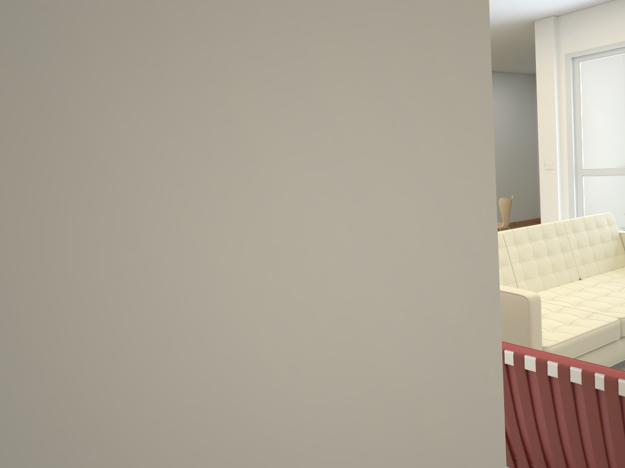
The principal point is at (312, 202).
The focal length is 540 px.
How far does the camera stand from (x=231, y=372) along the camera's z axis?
392mm

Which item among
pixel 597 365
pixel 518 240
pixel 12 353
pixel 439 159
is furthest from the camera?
pixel 518 240

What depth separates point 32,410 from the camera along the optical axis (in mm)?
321

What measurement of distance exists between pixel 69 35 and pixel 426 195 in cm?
32

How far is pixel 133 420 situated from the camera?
0.35 metres

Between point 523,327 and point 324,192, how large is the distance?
2831 mm

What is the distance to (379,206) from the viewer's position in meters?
0.47

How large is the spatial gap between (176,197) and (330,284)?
147 mm

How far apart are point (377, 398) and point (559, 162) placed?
7.09 m

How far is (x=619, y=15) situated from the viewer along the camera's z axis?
20.1 feet

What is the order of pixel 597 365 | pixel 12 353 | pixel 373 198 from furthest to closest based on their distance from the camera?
1. pixel 597 365
2. pixel 373 198
3. pixel 12 353

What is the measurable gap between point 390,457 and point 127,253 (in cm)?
30

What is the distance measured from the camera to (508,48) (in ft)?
28.2

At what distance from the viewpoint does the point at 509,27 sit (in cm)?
720

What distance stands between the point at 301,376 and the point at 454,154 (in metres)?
0.25

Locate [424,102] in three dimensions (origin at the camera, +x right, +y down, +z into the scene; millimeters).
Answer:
(102, -91, 491)

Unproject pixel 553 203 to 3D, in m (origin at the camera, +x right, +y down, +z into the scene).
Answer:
(3.07, 0.02, 6.89)

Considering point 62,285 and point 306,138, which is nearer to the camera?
point 62,285

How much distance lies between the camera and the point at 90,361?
1.11 feet

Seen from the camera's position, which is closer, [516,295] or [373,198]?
[373,198]

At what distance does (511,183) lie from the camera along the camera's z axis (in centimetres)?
1124

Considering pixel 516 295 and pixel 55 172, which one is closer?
pixel 55 172

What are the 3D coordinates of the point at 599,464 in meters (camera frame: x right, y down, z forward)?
(0.94, 0.86, 1.77)
